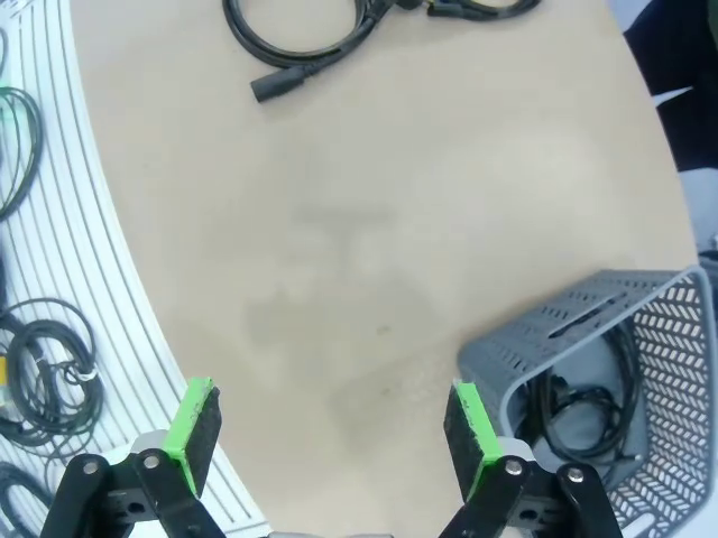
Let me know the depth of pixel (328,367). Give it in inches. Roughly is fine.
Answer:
Around 14 in.
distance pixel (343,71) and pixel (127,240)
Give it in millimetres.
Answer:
Around 253 mm.
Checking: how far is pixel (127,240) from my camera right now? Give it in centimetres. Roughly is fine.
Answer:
Around 34 cm.
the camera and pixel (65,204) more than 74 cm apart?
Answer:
No.
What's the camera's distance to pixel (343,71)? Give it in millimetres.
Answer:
Around 340 mm.
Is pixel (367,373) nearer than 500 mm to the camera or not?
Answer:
Yes.
